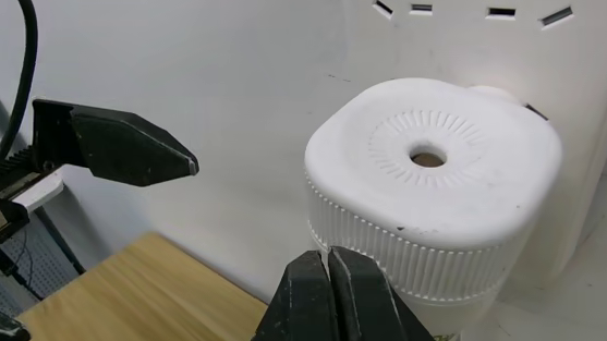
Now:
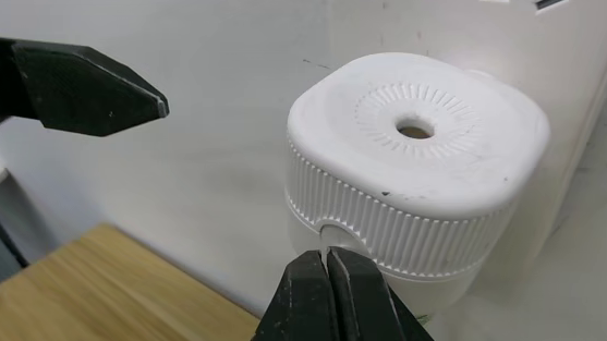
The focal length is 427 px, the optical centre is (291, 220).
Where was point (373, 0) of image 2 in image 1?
[385, 22]
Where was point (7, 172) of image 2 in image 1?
[63, 185]
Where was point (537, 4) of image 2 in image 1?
[543, 21]
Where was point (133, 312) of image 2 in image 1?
[178, 317]
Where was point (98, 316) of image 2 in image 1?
[146, 321]
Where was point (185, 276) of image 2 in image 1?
[226, 282]
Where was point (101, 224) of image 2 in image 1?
[148, 233]
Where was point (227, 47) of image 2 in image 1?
[257, 68]
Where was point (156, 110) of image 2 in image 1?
moved
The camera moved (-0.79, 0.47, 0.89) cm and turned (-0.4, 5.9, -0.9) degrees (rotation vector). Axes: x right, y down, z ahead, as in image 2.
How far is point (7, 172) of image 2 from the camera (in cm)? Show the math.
In image 1: (63, 185)
Lens distortion: small
Corrected for the turn = (63, 185) rotated by (0.4, -5.9, 0.9) degrees = (3, 175)
Parallax in x = 3 - 7 = -4 px, too small to triangulate
Depth by eye ~ 79.4 cm
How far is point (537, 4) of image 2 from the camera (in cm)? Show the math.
In image 1: (543, 21)
Lens distortion: small
Corrected for the turn = (543, 21) rotated by (0.4, -5.9, 0.9) degrees = (490, 31)
Parallax in x = 490 - 537 = -47 px
Pixels from centre = 490 - 291 = 199 px
Depth = (focal length * move right - pixels from centre * move ahead) / parallax = (427 * (-0.79) - 199 * 0.89) / (-47) = (-337.33 - 177.11) / (-47) = -514.44 / (-47) = 10.9 cm
